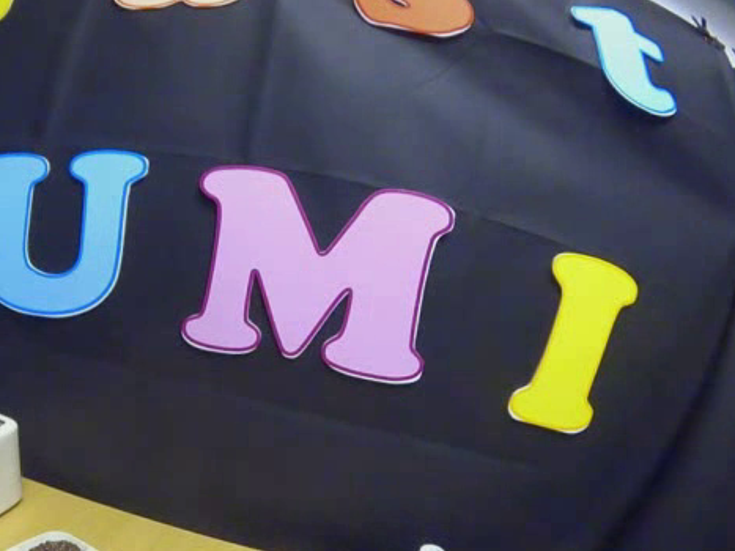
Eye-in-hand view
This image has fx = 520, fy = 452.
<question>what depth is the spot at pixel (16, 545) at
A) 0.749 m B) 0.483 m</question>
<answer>B) 0.483 m</answer>
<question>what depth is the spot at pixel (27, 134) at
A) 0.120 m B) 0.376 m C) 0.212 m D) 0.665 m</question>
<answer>D) 0.665 m</answer>
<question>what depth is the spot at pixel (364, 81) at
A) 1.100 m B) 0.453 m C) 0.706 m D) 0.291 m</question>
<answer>C) 0.706 m</answer>
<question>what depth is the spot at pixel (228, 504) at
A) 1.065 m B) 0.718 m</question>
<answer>B) 0.718 m</answer>
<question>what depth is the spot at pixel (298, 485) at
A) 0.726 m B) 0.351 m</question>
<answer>A) 0.726 m</answer>
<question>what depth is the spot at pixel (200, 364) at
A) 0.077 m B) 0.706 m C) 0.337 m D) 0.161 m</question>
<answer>B) 0.706 m</answer>
